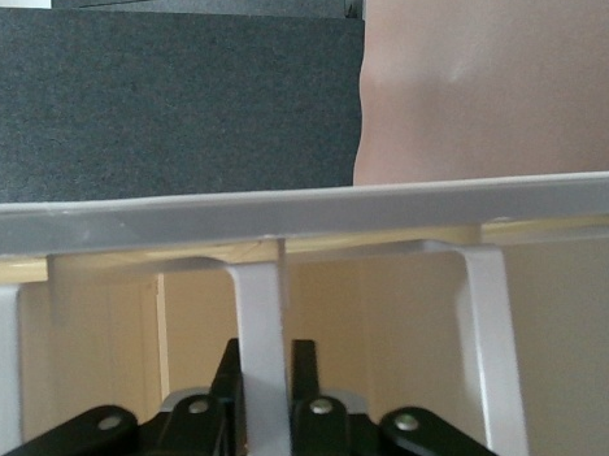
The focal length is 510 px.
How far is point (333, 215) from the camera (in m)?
0.138
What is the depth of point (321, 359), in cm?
28.8
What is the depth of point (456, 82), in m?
0.353
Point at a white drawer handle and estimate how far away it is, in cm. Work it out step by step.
Location: (260, 316)
Opposite edges: (244, 385), (287, 381)
Span in the image = sqrt((287 - 244)^2 + (385 - 381)^2) = 43 px
True span ≈ 1.2 cm
Distance = focal length * true span / span in the image = 510 * 1.2 / 43 = 14.2 cm
